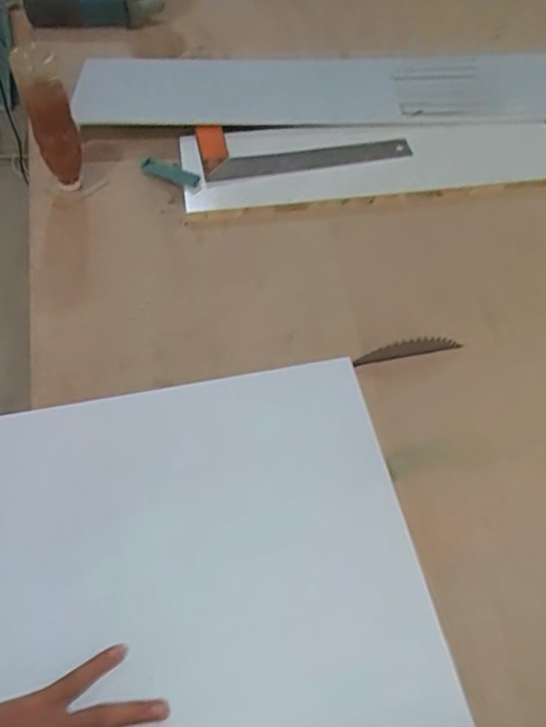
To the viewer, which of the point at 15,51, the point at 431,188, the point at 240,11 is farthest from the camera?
the point at 240,11

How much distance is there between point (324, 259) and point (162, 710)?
53.7cm

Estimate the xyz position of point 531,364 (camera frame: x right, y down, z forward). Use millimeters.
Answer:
(291, 1, 682)

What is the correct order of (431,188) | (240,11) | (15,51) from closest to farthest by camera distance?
(15,51) < (431,188) < (240,11)

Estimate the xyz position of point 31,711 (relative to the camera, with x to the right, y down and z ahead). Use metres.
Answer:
(-0.195, 0.282, 0.472)

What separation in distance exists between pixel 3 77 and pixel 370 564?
105.25 inches

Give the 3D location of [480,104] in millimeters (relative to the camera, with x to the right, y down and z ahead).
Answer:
(312, -390, 916)

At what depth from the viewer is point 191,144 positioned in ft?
2.98

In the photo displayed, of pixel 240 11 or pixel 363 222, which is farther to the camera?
pixel 240 11

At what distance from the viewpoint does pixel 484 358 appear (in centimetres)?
69.6

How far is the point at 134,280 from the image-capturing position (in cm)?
80.5

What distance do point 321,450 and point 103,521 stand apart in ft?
0.82

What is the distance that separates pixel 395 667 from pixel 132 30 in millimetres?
1176

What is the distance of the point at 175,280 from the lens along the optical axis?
78.8 cm

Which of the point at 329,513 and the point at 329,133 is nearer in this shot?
the point at 329,513

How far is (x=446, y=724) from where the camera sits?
19.36 inches

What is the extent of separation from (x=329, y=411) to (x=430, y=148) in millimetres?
483

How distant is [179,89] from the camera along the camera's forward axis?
107.6 cm

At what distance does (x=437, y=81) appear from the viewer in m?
0.95

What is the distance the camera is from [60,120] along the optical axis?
0.79 meters

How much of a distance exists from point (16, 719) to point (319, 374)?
42.2 centimetres

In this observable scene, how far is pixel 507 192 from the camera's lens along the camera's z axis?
0.86 m

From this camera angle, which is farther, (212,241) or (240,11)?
(240,11)
